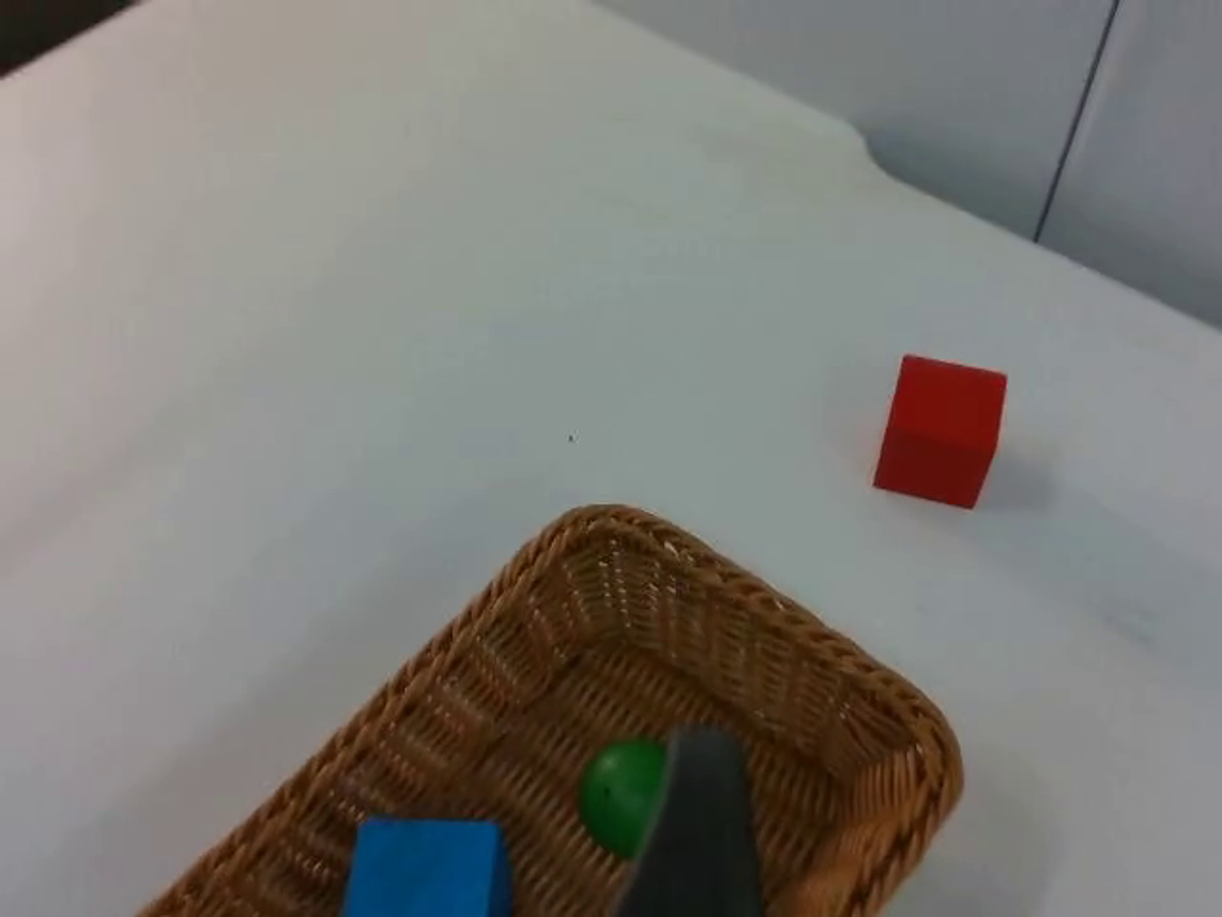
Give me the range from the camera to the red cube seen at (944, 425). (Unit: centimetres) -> 54.0 centimetres
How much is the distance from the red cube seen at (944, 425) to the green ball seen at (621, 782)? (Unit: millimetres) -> 231 millimetres
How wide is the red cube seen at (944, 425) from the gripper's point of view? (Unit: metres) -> 0.048 metres
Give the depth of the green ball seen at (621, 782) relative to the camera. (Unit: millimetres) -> 434 millimetres
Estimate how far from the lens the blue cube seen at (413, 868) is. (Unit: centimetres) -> 40.2 centimetres
